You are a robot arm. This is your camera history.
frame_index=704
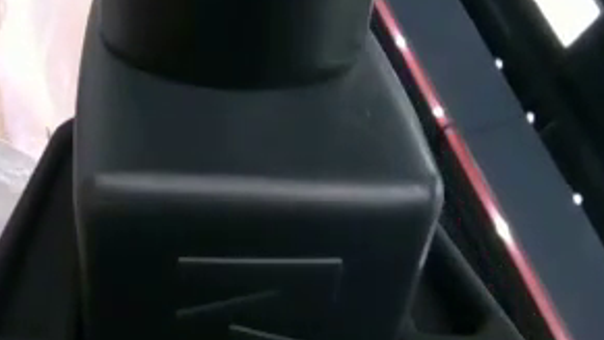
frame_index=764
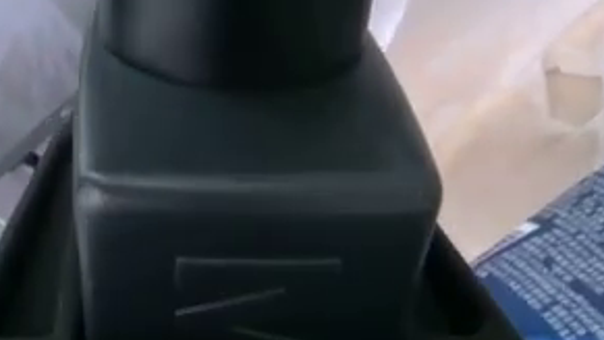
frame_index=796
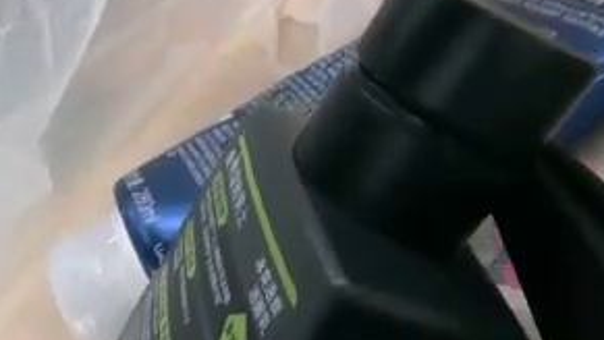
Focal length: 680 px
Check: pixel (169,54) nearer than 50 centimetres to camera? yes
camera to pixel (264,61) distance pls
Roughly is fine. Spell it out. thirty-one centimetres
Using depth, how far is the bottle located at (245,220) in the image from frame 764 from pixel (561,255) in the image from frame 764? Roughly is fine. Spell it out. fifteen centimetres
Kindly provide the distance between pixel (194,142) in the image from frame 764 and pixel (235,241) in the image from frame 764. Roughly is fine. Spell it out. one centimetre
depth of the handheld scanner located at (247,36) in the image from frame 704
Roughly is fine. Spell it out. seven centimetres
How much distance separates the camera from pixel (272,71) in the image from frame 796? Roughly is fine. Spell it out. thirty centimetres
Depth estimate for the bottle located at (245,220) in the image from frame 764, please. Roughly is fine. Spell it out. six centimetres
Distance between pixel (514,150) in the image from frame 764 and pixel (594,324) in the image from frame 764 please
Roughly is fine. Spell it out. fourteen centimetres
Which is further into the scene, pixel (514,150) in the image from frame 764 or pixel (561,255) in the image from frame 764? pixel (514,150) in the image from frame 764
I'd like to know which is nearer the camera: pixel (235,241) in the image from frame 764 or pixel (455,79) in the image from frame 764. pixel (235,241) in the image from frame 764
